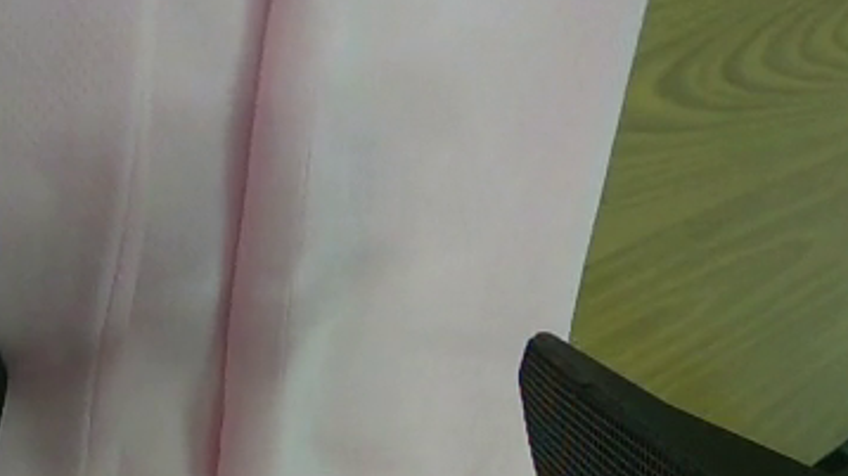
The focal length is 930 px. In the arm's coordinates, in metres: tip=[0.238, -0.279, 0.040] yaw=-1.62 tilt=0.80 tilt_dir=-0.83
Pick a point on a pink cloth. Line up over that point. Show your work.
Pink cloth: at (152, 24)
Spot straight below the gripper: (170, 301)
Offset right in the picture: about -0.001 m
Offset up in the picture: about 0.050 m
Picture right, in the arm's axes = (cos(yaw), sin(yaw)) = (cos(-1.62), sin(-1.62)) = (-0.049, -0.999)
Picture up, in the arm's axes = (-sin(yaw), cos(yaw)) = (0.999, -0.049)
Move = offset right * picture right + offset up * picture up = -0.001 * (-0.049, -0.999) + 0.050 * (0.999, -0.049) = (0.050, -0.001) m
New position = tip + move = (0.238, -0.279) + (0.050, -0.001) = (0.288, -0.280) m
Distance to move = sqrt(0.050^2 + (-0.001)^2) = 0.050 m
Lined up before the move (within 0.02 m)? 0.050 >= 0.02, so no
